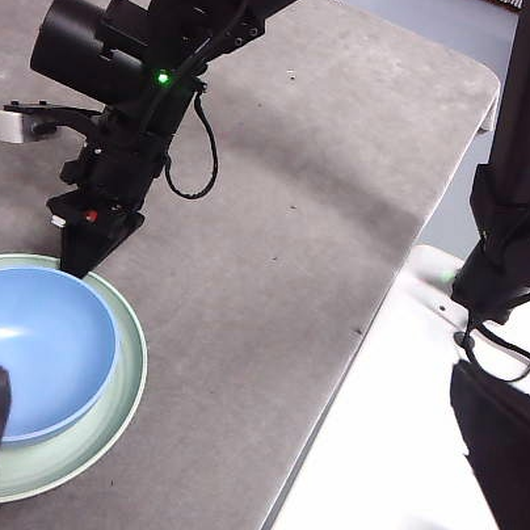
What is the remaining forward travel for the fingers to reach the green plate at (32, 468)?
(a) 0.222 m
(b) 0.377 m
(a)
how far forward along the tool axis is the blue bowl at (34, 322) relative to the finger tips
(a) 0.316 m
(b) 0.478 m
(a)
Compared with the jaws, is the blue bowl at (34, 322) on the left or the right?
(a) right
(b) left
(b)
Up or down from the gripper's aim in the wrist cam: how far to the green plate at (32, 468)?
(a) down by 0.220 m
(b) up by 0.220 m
(a)
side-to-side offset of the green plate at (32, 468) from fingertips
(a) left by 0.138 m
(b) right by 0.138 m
(a)
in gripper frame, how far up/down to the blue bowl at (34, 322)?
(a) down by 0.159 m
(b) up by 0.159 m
(a)
